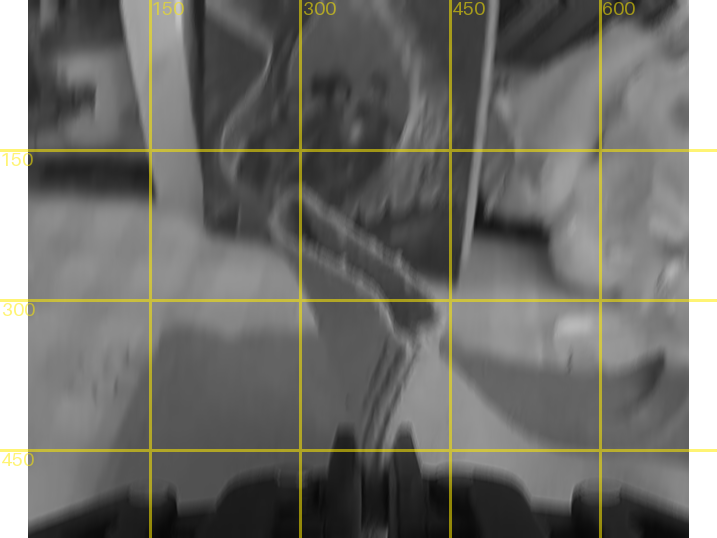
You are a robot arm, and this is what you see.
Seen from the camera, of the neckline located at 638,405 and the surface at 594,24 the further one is the surface at 594,24.
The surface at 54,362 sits 320 mm from the camera.
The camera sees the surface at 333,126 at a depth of 345 mm.
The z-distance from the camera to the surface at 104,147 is 490 mm.
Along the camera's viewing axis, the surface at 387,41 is 316 mm out.
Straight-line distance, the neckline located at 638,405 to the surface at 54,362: 291 mm.
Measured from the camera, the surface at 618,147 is 314 mm away.
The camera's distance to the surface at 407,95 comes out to 322 mm.
